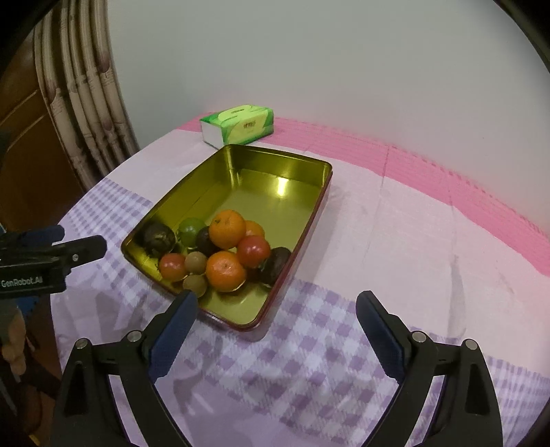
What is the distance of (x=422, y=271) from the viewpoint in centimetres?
21.3

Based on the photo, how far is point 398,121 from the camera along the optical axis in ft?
1.20

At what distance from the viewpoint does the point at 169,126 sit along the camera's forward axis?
0.75 metres

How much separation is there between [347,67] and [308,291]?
453 mm

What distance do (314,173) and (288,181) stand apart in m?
0.05

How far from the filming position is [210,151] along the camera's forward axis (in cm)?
40.8

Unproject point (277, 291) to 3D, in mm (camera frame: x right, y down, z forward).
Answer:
(1, 47, 163)

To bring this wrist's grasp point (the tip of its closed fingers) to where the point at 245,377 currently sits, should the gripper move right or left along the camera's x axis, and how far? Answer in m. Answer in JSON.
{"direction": "left", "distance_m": 0.027}

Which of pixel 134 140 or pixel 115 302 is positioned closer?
pixel 115 302

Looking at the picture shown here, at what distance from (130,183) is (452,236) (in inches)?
23.17

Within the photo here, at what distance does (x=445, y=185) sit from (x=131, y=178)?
65.7cm

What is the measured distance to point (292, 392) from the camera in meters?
0.14

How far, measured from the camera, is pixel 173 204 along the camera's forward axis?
0.26 m

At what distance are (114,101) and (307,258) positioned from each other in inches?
49.22

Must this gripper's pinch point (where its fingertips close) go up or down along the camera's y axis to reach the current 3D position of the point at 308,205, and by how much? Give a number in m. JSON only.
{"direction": "up", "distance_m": 0.074}

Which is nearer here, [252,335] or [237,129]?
[252,335]

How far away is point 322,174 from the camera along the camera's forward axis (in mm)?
288

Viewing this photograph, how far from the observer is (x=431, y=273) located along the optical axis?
0.689 feet

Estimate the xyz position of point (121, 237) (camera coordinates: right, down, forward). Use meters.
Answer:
(-0.233, 0.008, 0.261)

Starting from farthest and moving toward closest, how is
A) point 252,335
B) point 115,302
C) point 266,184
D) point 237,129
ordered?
point 237,129, point 266,184, point 115,302, point 252,335

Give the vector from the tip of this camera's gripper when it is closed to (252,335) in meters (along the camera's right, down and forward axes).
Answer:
(-0.022, 0.057, 0.046)

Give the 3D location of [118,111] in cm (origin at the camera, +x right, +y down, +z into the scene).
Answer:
(-84.9, -65.1, 77.5)

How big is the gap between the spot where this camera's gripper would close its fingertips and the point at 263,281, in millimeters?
66

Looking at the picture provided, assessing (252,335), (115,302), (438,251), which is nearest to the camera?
(252,335)

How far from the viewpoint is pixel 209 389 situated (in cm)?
14.3

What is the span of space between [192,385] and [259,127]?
45.2cm

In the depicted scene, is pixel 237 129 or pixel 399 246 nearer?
pixel 399 246
